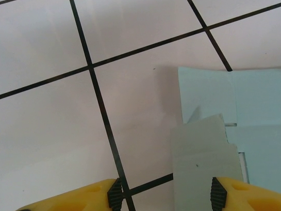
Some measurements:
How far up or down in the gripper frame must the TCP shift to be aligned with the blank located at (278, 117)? Up by 0.7 centimetres
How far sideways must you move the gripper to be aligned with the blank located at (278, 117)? Right by 7.9 centimetres
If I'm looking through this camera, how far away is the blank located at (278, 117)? Approx. 14.1 centimetres
